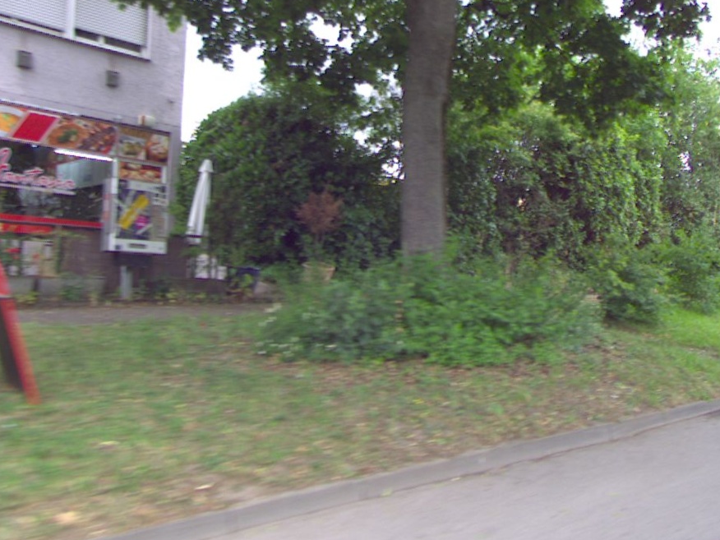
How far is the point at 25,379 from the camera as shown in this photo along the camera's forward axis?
5.27m

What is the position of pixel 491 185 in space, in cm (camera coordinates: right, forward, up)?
(272, 1712, 169)

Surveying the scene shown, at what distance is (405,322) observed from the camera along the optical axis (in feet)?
26.8

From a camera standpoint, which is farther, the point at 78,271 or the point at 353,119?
the point at 353,119

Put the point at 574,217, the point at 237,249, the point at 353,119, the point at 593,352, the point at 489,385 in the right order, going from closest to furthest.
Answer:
the point at 489,385 < the point at 593,352 < the point at 237,249 < the point at 353,119 < the point at 574,217

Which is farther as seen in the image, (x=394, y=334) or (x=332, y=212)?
(x=332, y=212)

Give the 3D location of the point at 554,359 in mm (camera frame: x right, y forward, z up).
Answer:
(1938, 8371, -866)

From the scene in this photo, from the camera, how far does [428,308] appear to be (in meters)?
8.25

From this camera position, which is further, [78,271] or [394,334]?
[78,271]

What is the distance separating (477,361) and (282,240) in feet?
26.9

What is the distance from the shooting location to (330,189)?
16.9 m

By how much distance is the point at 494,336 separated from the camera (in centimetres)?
815

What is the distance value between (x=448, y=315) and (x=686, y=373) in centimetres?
296

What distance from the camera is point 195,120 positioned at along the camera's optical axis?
17010mm

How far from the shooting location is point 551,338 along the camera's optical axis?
8627 mm

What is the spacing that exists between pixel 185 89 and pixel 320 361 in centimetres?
1124

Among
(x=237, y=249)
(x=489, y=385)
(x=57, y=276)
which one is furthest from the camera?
(x=237, y=249)

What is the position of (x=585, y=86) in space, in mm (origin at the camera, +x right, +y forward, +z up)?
(3989, 14787, 3141)

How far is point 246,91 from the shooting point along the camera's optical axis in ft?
54.2

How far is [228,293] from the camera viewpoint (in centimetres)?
1280

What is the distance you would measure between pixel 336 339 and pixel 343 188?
908cm

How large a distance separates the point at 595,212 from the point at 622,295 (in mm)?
7382

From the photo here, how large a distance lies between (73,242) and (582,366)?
721 centimetres
